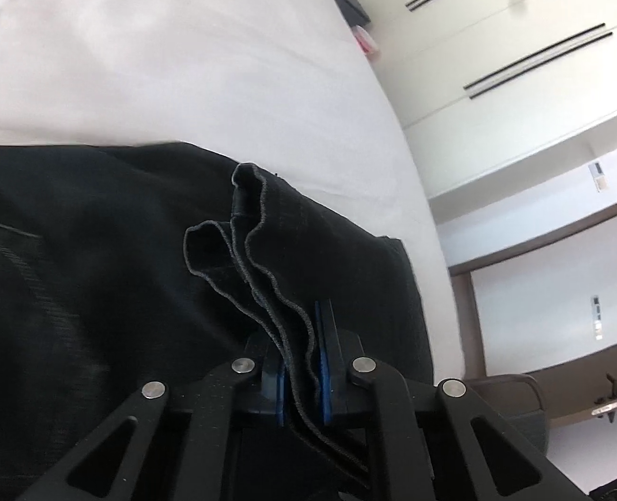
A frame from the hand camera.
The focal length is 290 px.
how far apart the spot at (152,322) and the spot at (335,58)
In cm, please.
67.4 cm
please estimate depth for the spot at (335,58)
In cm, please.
58.4 cm
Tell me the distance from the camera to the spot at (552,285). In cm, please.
166.5 cm
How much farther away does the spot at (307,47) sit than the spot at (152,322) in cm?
34.8 cm
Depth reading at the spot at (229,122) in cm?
27.8 cm
